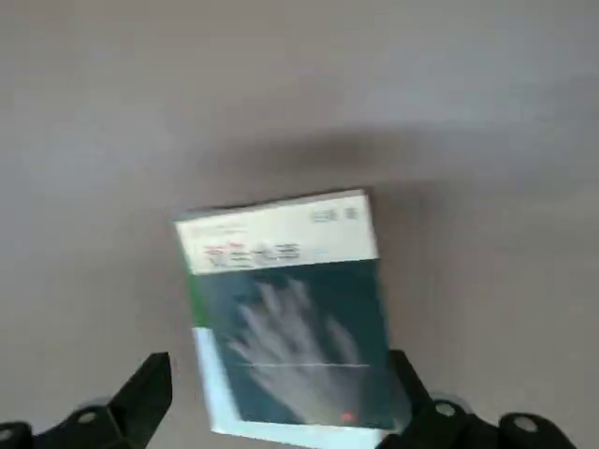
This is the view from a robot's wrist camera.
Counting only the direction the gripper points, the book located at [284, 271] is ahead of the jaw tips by 149 millimeters.
